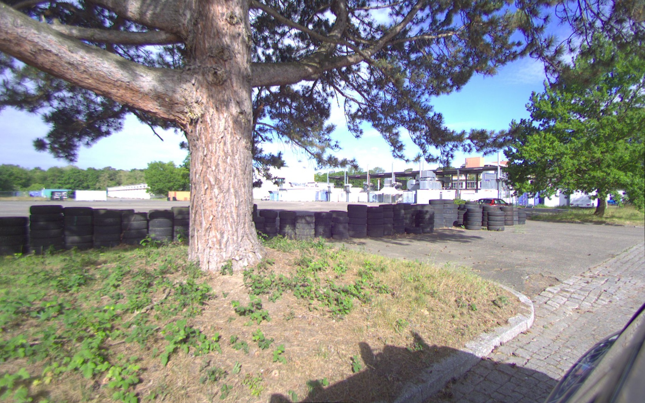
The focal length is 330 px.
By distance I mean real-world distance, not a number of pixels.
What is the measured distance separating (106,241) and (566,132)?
25.6 m

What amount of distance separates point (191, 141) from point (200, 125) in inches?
11.8

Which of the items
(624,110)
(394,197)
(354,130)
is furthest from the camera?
(394,197)

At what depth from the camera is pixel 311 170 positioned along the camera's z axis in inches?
318

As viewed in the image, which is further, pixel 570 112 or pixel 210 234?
pixel 570 112

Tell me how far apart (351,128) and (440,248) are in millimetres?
5246

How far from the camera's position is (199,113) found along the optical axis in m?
4.34

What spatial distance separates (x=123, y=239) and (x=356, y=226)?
23.9 feet

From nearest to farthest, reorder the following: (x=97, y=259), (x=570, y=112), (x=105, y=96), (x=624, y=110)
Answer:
(x=105, y=96) → (x=97, y=259) → (x=624, y=110) → (x=570, y=112)

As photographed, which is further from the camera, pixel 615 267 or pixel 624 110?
pixel 624 110

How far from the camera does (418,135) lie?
27.3 ft

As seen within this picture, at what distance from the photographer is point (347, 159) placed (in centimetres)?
880

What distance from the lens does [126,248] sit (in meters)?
7.81

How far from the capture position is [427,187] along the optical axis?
67023 millimetres

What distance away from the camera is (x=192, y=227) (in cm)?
451

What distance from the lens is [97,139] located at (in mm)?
10446

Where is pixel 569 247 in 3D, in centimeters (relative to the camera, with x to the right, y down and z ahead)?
(747, 141, 992)

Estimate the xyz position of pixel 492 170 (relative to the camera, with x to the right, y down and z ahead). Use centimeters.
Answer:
(3118, -474, 5950)

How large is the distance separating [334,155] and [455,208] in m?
10.0

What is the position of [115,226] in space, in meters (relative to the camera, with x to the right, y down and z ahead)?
(-5.36, 0.73, 8.81)

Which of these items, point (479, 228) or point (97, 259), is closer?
point (97, 259)

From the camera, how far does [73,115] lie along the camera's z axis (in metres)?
8.60

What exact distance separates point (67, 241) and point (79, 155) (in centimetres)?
214
